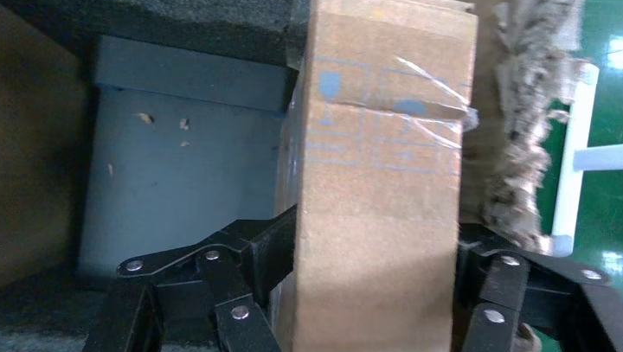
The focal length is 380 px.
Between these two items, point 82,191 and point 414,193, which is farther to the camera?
point 82,191

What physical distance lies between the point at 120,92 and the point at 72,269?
6.16 inches

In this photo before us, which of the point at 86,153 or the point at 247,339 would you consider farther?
the point at 86,153

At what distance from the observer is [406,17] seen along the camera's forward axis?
117 millimetres

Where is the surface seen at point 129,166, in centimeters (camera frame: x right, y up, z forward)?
(-15.2, 0.8, 32.5)

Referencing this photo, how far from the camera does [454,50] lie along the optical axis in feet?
0.38

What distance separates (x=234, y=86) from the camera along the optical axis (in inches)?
12.29

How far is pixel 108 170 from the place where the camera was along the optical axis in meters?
0.33

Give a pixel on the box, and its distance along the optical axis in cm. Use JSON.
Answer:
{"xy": [380, 196], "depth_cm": 11.5}

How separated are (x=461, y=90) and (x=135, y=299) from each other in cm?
10.8

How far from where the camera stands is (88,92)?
0.33 m

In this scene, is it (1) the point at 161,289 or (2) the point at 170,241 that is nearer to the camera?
(1) the point at 161,289

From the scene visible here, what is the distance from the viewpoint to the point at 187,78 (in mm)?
310

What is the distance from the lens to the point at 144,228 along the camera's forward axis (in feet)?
1.08

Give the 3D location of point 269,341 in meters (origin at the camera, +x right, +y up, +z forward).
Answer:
(-0.009, -0.034, 0.077)

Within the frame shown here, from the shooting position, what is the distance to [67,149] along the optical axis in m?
0.32

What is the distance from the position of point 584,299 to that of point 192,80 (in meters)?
0.29

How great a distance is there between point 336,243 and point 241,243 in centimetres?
2.8
